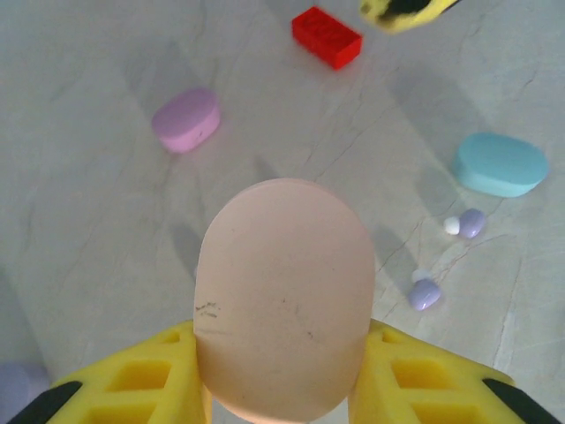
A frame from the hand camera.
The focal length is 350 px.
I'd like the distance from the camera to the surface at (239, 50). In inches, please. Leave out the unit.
13.7
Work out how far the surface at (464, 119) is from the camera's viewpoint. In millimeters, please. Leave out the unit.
290
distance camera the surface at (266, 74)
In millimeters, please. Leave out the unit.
330
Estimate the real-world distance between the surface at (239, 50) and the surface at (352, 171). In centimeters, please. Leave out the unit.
17.8
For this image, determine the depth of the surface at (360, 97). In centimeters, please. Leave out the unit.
30.9
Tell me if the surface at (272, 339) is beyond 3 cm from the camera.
Yes.
